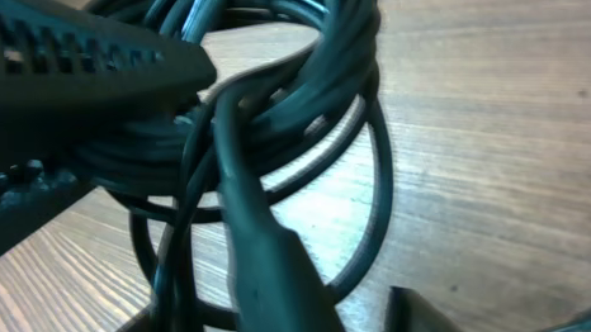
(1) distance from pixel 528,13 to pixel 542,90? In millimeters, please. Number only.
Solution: 54
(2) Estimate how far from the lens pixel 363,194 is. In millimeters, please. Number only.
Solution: 243
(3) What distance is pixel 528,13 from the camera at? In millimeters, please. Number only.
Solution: 236
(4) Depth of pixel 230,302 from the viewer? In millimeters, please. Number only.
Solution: 261
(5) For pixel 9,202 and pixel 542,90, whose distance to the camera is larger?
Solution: pixel 542,90
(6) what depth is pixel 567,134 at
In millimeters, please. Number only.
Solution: 199
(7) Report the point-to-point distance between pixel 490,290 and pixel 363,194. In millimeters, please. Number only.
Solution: 84
